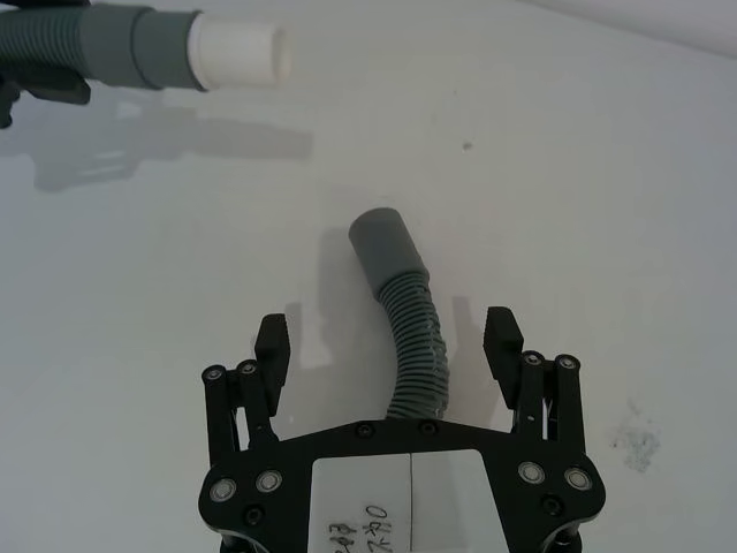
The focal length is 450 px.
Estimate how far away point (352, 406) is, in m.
0.185
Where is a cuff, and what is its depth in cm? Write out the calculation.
Position in the image: (386, 241)
Endpoints: (360, 262), (412, 240)
Span in the image = sqrt((412 - 360)^2 + (262 - 240)^2) = 56 px
Physical span ≈ 2.4 cm
Depth = focal length * physical span / span in the image = 450 * 2.4 / 56 = 19.3 cm
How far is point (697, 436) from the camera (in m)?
0.173
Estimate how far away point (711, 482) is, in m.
0.166
